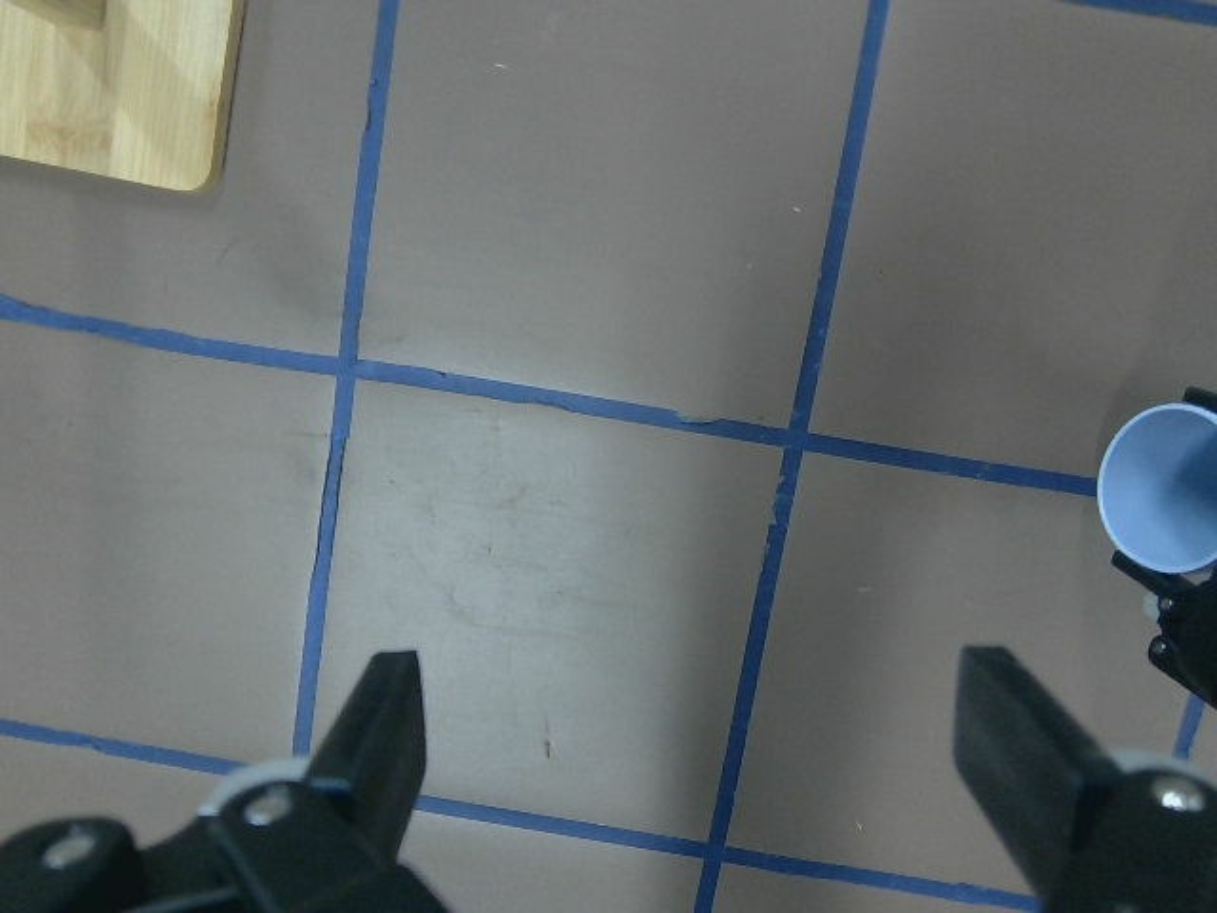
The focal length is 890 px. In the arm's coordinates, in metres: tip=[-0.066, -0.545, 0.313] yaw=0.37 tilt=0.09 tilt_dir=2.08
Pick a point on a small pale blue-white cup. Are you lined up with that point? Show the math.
Small pale blue-white cup: at (1160, 465)
Going straight down, the gripper lands at: (667, 457)
Error right in the image ≈ 0.224 m
Error up in the image ≈ 0.001 m
Image right, in the arm's axes = (cos(yaw), sin(yaw)) = (cos(0.37), sin(0.37)) = (0.932, 0.362)
Image up, in the arm's axes = (-sin(yaw), cos(yaw)) = (-0.362, 0.932)
Move = error right * image right + error up * image up = 0.224 * (0.932, 0.362) + 0.001 * (-0.362, 0.932) = (0.208, 0.082) m
Goal = tip + move = (-0.066, -0.545) + (0.208, 0.082) = (0.142, -0.463) m
Length of the move = sqrt(0.208^2 + 0.082^2) = 0.224 m
Lined up (within 0.02 m)? 0.224 >= 0.02, so no
